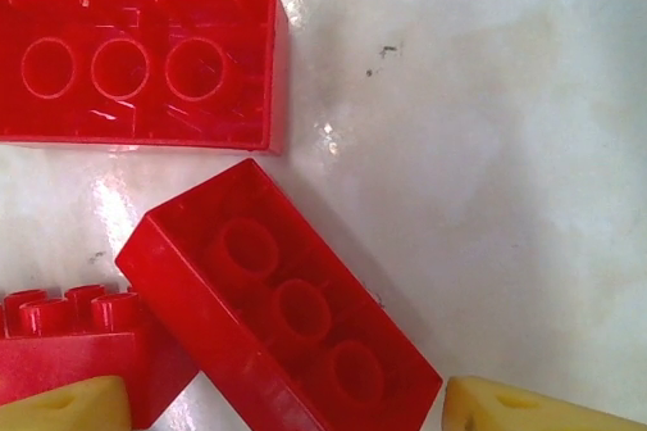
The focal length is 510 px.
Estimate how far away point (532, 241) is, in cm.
11.2
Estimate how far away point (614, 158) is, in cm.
10.9
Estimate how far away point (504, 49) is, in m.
0.112
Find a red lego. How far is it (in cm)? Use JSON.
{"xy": [229, 267], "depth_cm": 9.4}
